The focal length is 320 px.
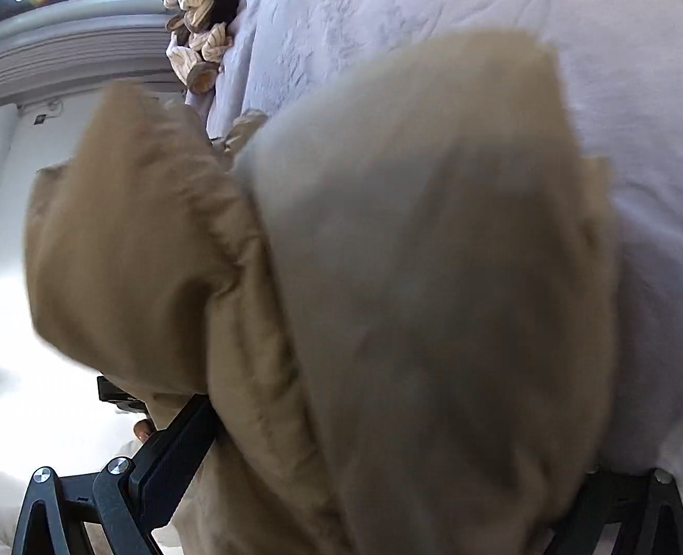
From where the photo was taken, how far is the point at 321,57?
0.19m

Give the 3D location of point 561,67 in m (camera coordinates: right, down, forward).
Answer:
(0.054, -0.055, 0.054)

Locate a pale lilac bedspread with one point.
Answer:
(516, 13)

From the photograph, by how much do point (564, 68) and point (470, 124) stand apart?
36 mm

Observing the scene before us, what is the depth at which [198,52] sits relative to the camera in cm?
67.7

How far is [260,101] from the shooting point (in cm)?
32.4

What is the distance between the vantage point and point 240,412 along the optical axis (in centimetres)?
8.1

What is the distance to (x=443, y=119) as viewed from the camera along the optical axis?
0.203 ft

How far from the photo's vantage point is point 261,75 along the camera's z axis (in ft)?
1.06

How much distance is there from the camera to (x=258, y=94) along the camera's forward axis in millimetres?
334

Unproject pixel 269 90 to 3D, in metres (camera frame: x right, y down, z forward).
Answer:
(-0.076, -0.198, 0.291)

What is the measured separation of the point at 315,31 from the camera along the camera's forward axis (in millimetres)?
198
